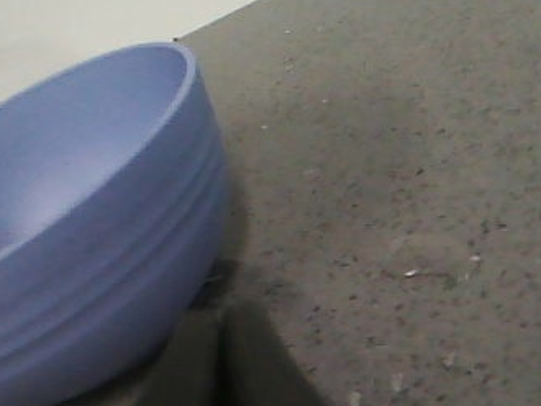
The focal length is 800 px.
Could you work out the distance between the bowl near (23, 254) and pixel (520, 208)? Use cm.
14.2 centimeters
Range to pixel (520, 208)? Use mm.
242 millimeters
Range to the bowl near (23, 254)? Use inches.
7.8 inches
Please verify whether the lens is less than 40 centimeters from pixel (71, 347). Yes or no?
Yes
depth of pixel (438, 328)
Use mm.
217 millimeters
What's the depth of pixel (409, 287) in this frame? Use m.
0.236 meters
